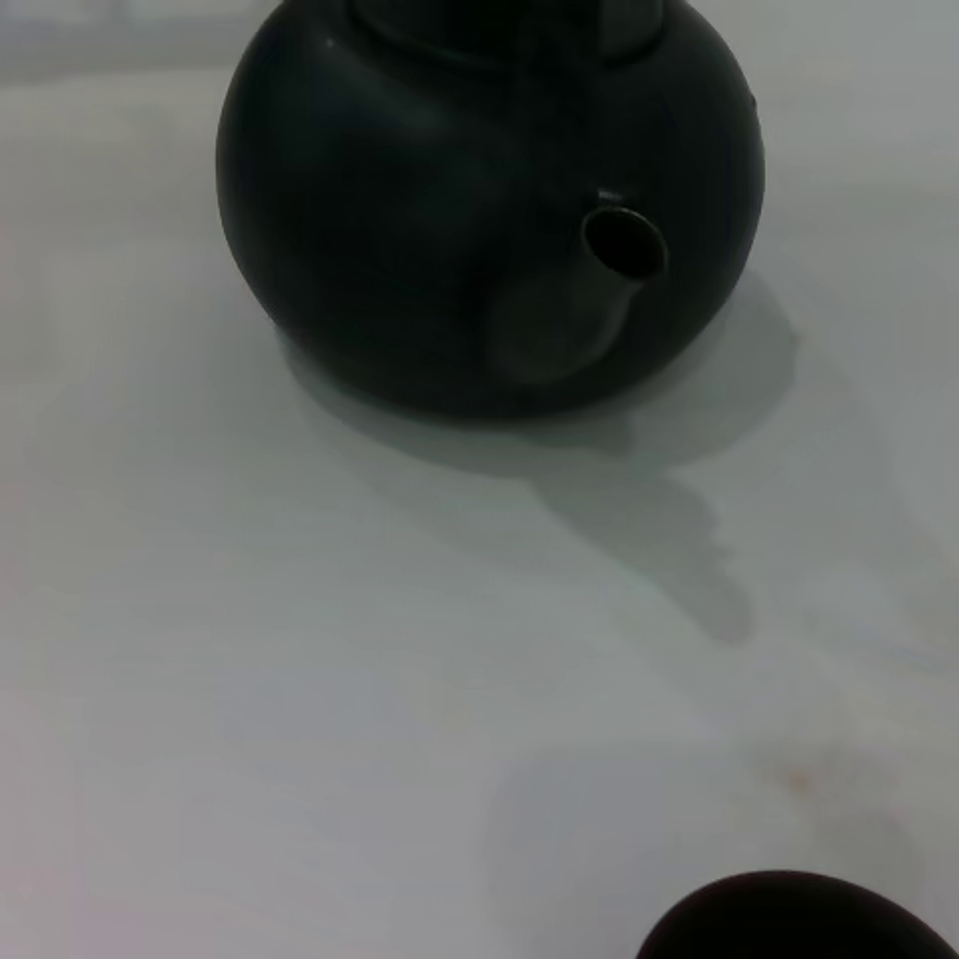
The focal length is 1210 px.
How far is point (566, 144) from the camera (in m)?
0.239
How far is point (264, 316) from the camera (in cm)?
32.6
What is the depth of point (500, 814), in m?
0.219
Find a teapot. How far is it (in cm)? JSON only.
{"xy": [488, 182], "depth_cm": 23.8}
